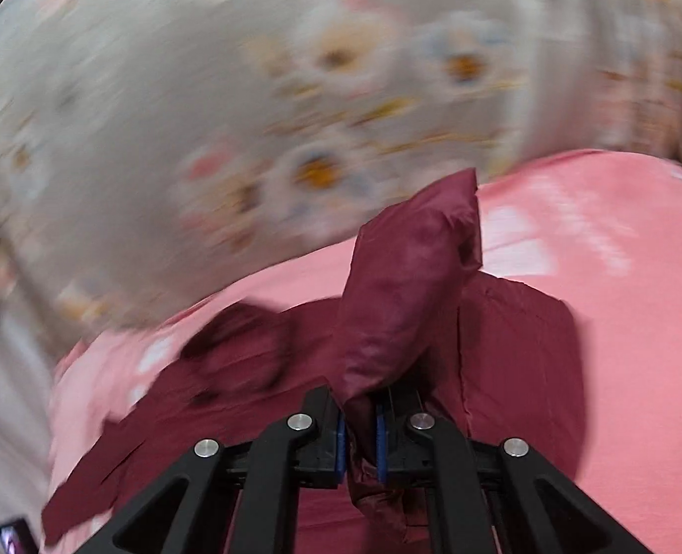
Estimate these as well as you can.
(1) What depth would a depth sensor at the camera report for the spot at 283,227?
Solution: Estimated at 55.8 cm.
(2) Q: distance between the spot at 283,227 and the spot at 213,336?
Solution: Around 23.5 cm, point to point.
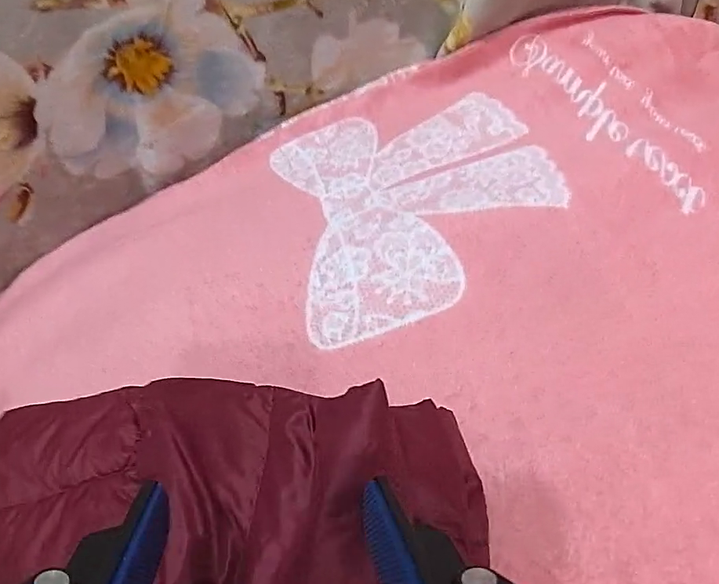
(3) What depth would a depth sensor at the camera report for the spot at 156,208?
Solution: Estimated at 47.6 cm.
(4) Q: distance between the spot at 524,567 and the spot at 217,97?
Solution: Around 46.8 cm, point to point.
